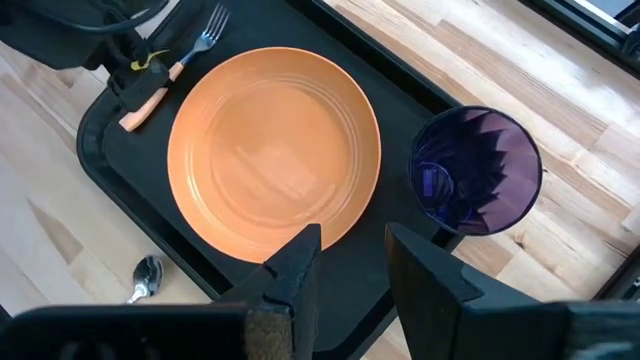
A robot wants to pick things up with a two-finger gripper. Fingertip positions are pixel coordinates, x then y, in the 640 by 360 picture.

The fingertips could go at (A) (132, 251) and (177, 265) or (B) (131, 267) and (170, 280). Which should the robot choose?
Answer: B

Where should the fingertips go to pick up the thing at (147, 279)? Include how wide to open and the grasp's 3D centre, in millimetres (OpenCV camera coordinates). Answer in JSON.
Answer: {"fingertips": [[130, 269], [171, 280]], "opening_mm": 58, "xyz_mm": [-221, 118, 405]}

